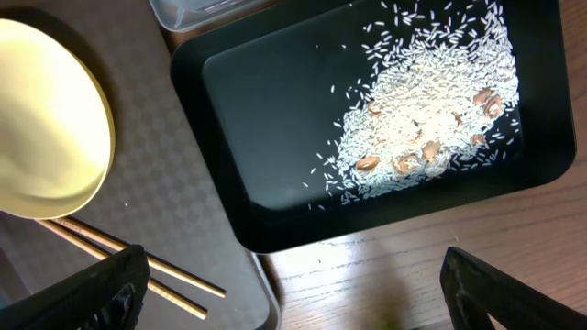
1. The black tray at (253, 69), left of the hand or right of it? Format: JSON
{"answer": "left"}
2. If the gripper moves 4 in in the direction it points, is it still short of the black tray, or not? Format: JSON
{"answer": true}
